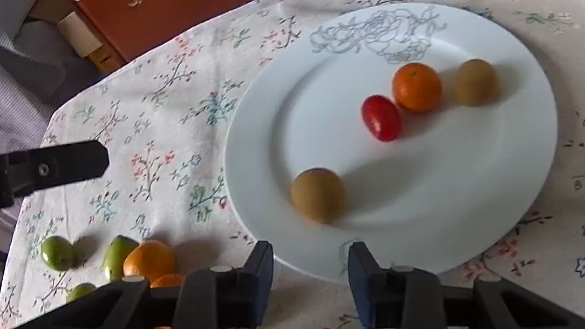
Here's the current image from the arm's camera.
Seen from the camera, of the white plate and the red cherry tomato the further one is the red cherry tomato.
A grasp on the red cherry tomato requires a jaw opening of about 1.1 in.
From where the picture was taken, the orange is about 8.7 in away.
